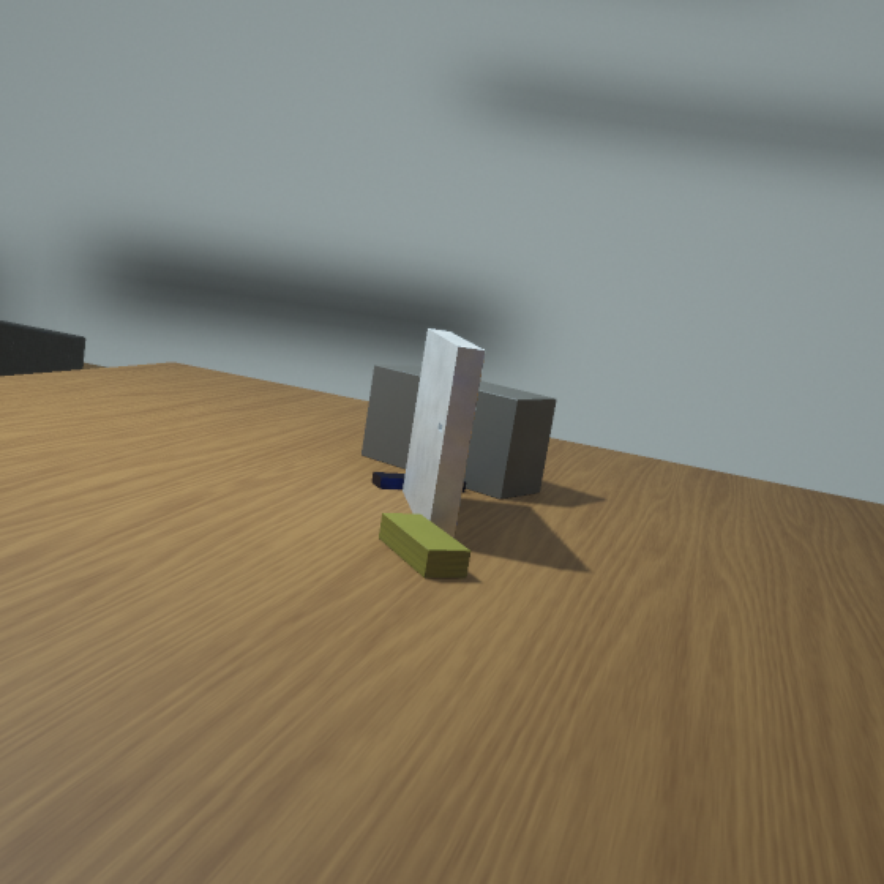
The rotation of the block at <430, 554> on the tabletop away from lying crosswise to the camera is 65°.
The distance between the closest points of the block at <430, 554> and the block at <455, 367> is 0.5 centimetres.
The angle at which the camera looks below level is 10°.
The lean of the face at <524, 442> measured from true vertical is 0°.
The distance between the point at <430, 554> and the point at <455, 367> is 14.5 centimetres.
